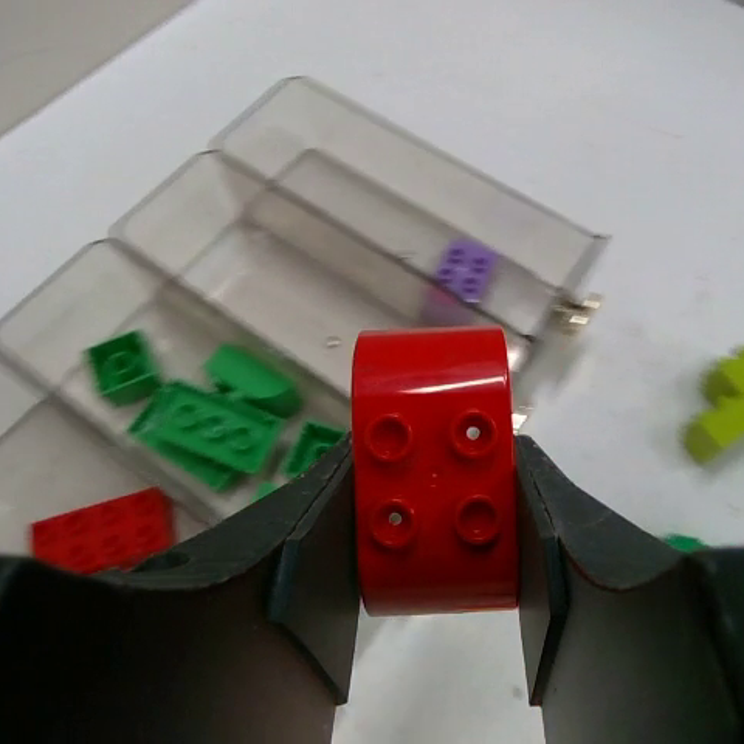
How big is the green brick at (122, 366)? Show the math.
Real span ≈ 3.9 cm
Opposite edges: (113, 337), (134, 402)
Apparent span = √((134 - 113)² + (402 - 337)²) = 68 px
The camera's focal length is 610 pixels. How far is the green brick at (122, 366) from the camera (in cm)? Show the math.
Depth = focal length · real span / apparent span = 610 · 3.9 / 68 = 35.0 cm
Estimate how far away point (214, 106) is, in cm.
44.5
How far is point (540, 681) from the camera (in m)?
0.09
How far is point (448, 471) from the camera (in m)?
0.12
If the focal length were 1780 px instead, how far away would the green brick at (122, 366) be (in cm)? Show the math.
Depth = focal length · real span / apparent span = 1780 · 3.9 / 68 = 102.1 cm
